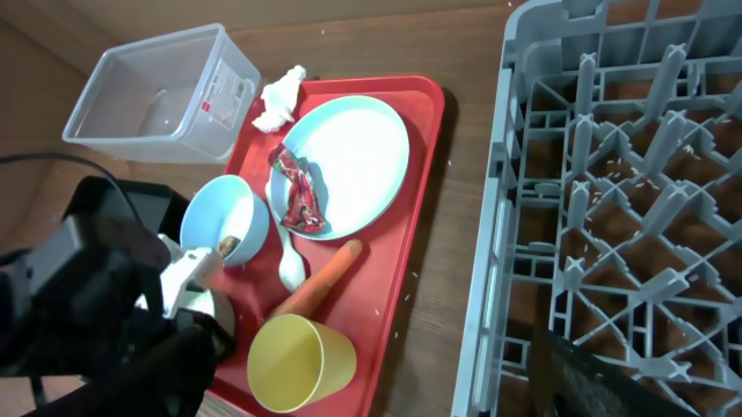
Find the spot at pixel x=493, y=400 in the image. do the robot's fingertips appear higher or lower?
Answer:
higher
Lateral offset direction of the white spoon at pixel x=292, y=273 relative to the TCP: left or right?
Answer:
left
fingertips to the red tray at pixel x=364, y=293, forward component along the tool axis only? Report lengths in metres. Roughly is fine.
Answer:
0.25 metres
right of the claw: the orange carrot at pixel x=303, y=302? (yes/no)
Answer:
no
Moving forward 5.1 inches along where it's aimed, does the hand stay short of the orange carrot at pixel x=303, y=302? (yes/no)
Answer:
yes
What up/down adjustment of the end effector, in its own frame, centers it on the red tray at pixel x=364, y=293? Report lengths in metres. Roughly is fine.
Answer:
down 0.17 metres
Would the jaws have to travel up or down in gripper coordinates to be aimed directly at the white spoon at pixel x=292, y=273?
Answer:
down
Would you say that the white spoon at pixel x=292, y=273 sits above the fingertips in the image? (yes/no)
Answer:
yes
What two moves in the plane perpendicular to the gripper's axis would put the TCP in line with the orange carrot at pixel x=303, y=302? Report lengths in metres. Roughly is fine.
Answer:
left 0.07 metres, down 0.18 metres
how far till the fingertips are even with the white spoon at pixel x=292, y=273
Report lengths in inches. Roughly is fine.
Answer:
11 inches
